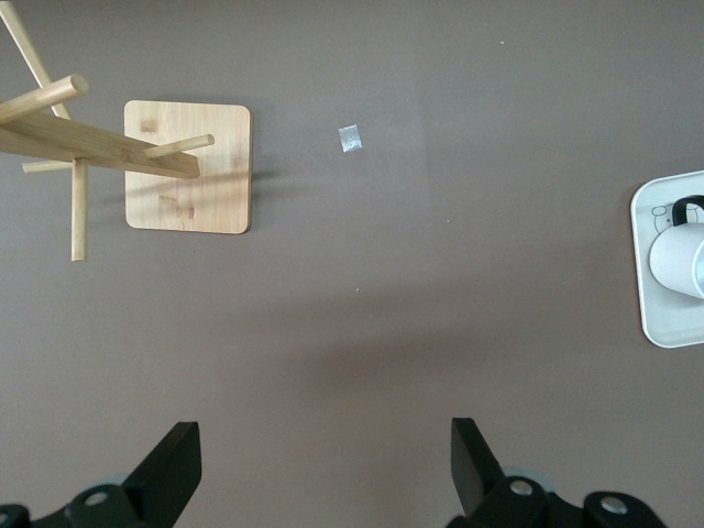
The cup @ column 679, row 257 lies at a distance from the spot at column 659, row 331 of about 0.109m.
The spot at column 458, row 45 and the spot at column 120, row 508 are 0.559m apart.
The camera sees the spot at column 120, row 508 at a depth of 0.099m.
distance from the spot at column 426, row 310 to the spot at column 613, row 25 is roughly 0.411m
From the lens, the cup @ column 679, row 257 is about 0.495m away.
